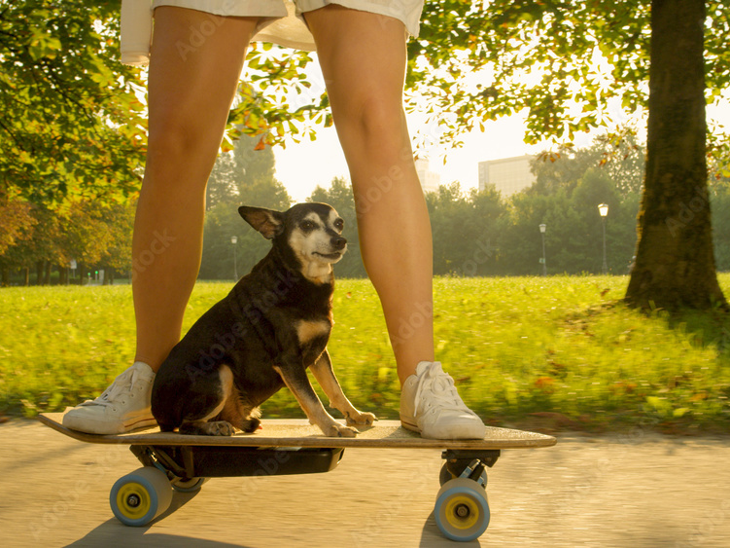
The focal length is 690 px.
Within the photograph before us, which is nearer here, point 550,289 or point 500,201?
point 550,289

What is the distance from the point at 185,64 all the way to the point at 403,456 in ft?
5.95

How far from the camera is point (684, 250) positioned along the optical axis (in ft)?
27.0

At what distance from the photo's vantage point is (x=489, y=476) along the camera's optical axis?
2.63m

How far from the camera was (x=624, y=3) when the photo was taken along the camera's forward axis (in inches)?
396

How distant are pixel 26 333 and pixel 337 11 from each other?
7.74m

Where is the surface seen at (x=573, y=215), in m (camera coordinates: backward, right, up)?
(-67.19, 20.03, 5.60)

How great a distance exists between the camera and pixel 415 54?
30.4ft

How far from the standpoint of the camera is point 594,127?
42.3ft

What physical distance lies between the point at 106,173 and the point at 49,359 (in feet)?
17.5

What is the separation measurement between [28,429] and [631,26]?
34.4ft

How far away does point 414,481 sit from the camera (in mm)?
2580

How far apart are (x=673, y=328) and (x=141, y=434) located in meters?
5.83

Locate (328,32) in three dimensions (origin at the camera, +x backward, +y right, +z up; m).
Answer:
(-2.57, -0.14, 0.90)

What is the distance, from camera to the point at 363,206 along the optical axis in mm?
2567

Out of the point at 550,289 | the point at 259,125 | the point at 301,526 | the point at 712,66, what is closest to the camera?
the point at 301,526

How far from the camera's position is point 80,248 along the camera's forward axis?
47.2m

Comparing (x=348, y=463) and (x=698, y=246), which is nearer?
(x=348, y=463)

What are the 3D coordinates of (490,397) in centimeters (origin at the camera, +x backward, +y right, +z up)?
(-406, 73, -72)

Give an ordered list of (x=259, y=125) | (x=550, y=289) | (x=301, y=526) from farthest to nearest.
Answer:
(x=550, y=289), (x=259, y=125), (x=301, y=526)

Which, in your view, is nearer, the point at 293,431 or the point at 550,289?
the point at 293,431

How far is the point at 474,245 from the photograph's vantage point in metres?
69.9

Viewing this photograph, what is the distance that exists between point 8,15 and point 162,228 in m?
7.40
